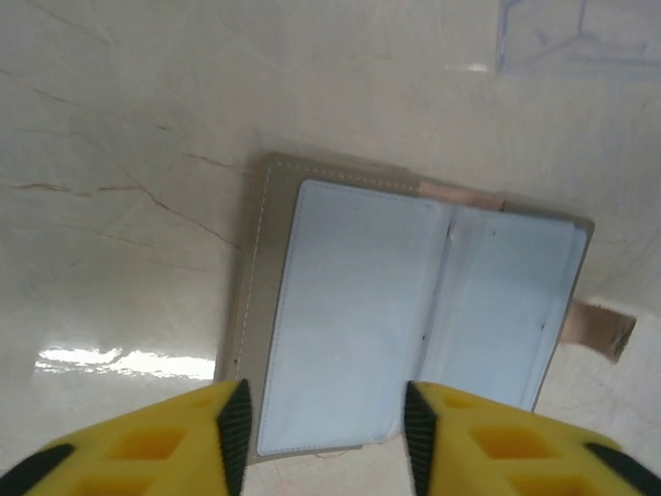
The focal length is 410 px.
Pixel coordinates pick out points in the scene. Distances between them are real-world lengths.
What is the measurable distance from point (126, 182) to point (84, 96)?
2.3cm

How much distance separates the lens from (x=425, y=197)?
150 mm

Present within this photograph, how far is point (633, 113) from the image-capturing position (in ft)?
0.612

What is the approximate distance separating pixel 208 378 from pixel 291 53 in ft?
0.346

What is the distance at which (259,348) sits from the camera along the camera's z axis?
13.7 centimetres

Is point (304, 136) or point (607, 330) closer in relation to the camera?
point (304, 136)

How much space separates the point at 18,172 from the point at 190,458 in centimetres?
8.6

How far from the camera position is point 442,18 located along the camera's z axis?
13.7cm

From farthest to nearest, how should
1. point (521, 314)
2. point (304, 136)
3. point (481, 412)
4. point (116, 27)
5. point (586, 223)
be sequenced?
1. point (586, 223)
2. point (521, 314)
3. point (304, 136)
4. point (116, 27)
5. point (481, 412)

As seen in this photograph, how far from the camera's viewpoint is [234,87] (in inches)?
4.56

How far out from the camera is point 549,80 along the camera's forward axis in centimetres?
16.2

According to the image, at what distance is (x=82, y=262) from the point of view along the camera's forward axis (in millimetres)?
110

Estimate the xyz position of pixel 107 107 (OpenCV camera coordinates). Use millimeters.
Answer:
(-56, -37, 105)

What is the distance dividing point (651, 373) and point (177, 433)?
11.52 inches

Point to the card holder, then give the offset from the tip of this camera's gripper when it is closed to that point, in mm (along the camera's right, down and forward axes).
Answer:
(413, 310), offset (32, -13, 55)

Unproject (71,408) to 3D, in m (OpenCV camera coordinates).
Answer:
(-0.074, 0.047, 0.118)

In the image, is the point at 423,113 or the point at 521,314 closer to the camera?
the point at 423,113

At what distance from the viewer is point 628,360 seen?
23.4 cm
